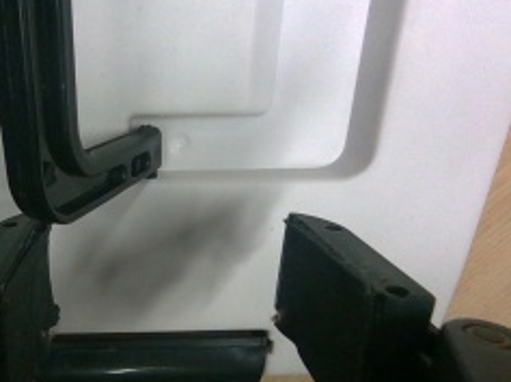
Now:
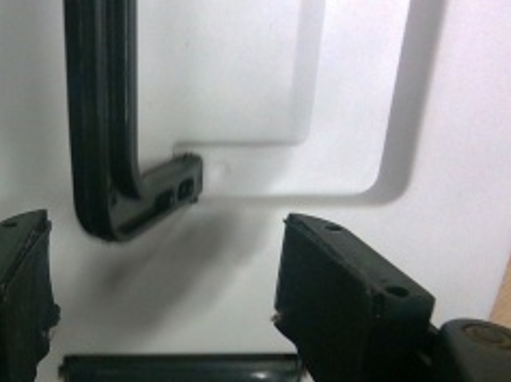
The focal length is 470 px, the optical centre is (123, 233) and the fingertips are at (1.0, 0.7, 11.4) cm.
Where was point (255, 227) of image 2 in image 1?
[220, 204]
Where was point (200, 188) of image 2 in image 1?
[159, 162]
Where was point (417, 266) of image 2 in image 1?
[383, 241]
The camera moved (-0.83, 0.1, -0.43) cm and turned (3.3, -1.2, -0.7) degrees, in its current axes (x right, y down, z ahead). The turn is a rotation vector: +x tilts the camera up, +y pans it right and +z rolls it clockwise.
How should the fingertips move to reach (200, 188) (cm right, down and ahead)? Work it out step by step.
In image 1: (159, 162)
Lens distortion: small
With the camera's turn undone = (159, 162) rotated by (-3.3, 1.2, 0.7) degrees = (169, 190)
Shift in x = 169 − 200 = -31 px
Pixels from centre = 169 − 123 = 46 px
Depth = (focal length × move right − pixels from centre × move ahead) / shift = (470 × (-0.83) − 46 × (-0.43)) / (-31) = (-390.1 − (-19.78)) / (-31) = -370.32 / (-31) = 11.9 cm
Right of the camera = (x − centre x) × depth / focal length = (200 − 123) × 11.9 / 470 = 1.9 cm
Down from the camera = (y − centre y) × depth / focal length = (188 − 233) × 11.9 / 470 = -1.1 cm
Offset = (right, down, depth) − fingertips = (1.9, -1.1, 11.9) − (1.0, 0.7, 11.4) = (0.9, -1.8, 0.5) cm
Would closing now pinch that exact spot? maybe
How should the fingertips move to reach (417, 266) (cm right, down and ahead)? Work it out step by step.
In image 1: (383, 241)
Lens distortion: small
With the camera's turn undone = (383, 241) rotated by (-3.3, 1.2, 0.7) degrees = (396, 272)
Shift in x = 396 − 417 = -21 px
Pixels from centre = 396 − 123 = 273 px
Depth = (focal length × move right − pixels from centre × move ahead) / shift = (470 × (-0.83) − 273 × (-0.43)) / (-21) = (-390.1 − (-117.39)) / (-21) = -272.71 / (-21) = 13.0 cm
Right of the camera = (x − centre x) × depth / focal length = (417 − 123) × 13.0 / 470 = 8.1 cm
Down from the camera = (y − centre y) × depth / focal length = (266 − 233) × 13.0 / 470 = 0.9 cm
Offset = (right, down, depth) − fingertips = (8.1, 0.9, 13.0) − (1.0, 0.7, 11.4) = (7.1, 0.2, 1.6) cm
Would closing now pinch that exact spot? no
